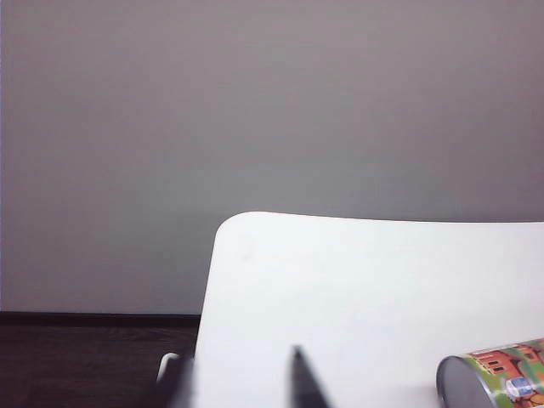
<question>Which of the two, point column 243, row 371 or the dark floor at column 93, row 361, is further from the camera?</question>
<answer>dark floor at column 93, row 361</answer>
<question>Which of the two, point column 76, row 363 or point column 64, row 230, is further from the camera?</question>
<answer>point column 76, row 363</answer>
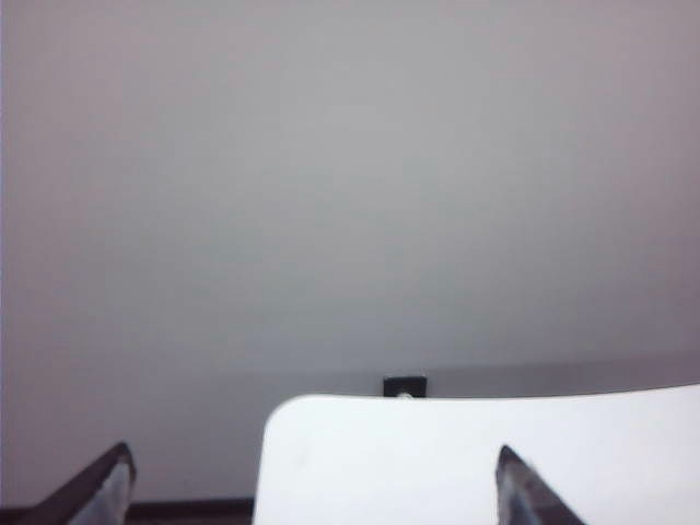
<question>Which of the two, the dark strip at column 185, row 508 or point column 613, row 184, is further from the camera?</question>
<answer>dark strip at column 185, row 508</answer>
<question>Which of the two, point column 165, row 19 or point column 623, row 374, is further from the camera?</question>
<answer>point column 623, row 374</answer>
